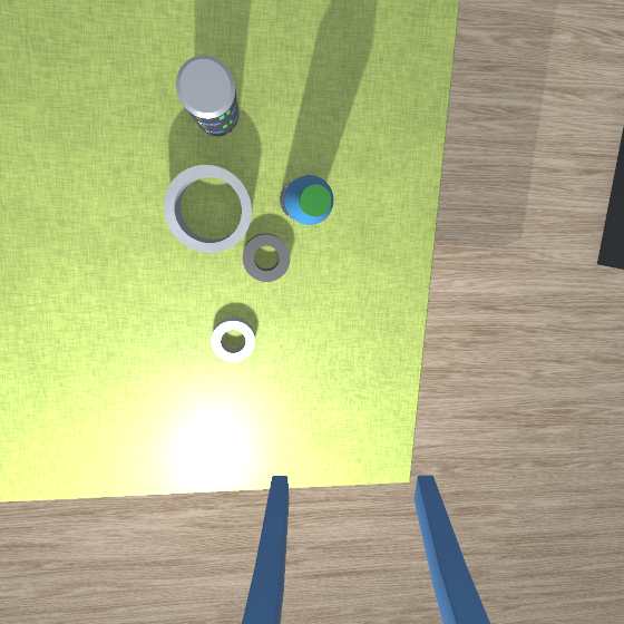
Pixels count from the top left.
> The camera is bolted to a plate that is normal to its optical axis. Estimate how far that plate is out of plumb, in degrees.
74
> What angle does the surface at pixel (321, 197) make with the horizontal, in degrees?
0
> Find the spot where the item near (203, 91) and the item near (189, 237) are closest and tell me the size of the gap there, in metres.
0.036
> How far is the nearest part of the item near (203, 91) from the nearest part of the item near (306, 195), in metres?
0.089
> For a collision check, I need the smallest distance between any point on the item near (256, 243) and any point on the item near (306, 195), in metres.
0.029
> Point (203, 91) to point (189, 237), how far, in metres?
0.166
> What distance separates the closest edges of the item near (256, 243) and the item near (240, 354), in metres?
0.059
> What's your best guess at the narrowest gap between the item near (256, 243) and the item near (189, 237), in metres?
0.010
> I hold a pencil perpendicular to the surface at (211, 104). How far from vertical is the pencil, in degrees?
0
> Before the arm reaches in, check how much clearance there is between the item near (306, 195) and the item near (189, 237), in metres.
0.036
